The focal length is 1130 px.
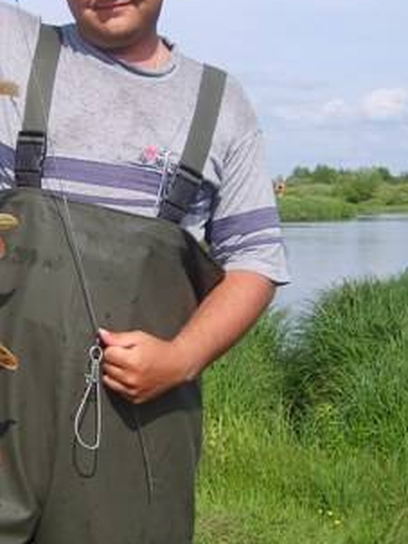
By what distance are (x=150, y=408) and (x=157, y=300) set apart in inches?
11.4

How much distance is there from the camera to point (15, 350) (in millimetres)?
2888

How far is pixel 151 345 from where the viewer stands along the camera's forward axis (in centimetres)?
289

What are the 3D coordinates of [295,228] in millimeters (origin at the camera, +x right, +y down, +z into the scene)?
(2957, -1403, 37212)

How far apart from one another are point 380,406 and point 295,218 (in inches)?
1427

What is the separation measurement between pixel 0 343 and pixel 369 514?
3.76 meters

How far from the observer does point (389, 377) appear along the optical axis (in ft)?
27.0

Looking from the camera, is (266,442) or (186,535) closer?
(186,535)

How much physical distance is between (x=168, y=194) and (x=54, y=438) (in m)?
0.72

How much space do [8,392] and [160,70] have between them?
99 cm

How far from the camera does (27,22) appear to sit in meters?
3.09

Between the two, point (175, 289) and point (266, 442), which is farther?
point (266, 442)

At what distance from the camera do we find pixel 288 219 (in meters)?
43.5

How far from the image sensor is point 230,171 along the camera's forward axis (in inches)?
125

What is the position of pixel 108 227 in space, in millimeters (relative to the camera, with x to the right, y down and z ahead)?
(-250, -118, 2956)

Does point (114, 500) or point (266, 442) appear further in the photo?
point (266, 442)

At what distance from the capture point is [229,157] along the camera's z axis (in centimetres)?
316

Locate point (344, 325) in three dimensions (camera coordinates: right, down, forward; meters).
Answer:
(1.14, 0.44, 9.34)

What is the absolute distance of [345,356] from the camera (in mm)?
9000

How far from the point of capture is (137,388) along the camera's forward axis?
9.44 ft

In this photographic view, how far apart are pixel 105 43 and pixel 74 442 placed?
1092mm
